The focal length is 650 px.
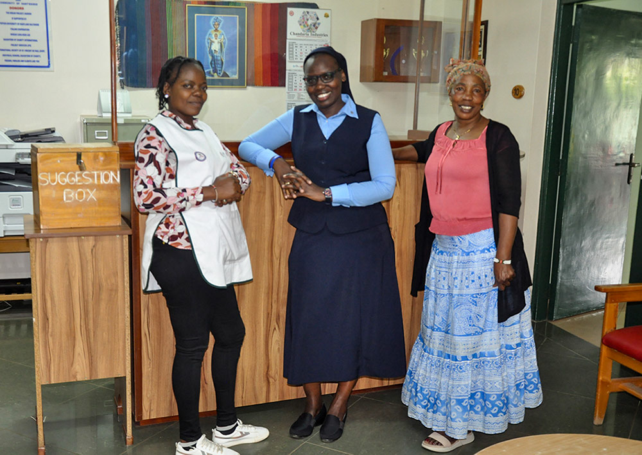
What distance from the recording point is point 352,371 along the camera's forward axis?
2693 millimetres

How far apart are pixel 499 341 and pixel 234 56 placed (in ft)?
5.29

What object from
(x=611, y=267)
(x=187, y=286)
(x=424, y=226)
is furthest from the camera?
(x=611, y=267)

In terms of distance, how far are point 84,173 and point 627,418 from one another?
103 inches

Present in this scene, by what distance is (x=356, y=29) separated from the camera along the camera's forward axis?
294cm

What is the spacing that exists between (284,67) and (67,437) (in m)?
1.83

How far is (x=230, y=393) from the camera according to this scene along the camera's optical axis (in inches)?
103

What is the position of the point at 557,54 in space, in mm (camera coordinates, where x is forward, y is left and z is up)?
(3986, -1460, 1070)

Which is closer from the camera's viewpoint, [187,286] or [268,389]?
[187,286]

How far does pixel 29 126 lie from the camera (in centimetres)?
483

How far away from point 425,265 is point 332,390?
0.81m

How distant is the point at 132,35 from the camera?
261cm

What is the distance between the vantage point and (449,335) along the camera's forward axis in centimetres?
258

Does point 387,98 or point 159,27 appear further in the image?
point 387,98

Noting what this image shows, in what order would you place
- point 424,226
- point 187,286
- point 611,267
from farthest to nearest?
1. point 611,267
2. point 424,226
3. point 187,286

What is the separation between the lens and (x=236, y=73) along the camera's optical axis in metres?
2.78

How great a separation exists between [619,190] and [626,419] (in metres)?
1.95

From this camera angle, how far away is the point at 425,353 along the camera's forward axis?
268 centimetres

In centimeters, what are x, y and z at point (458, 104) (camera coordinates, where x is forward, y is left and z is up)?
(245, -52, 47)

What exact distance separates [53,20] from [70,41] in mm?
181

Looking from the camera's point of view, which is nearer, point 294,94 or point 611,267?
point 294,94

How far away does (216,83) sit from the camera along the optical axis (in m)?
2.75

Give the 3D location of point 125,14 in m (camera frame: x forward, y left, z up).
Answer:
(2.59, 0.78, 0.86)
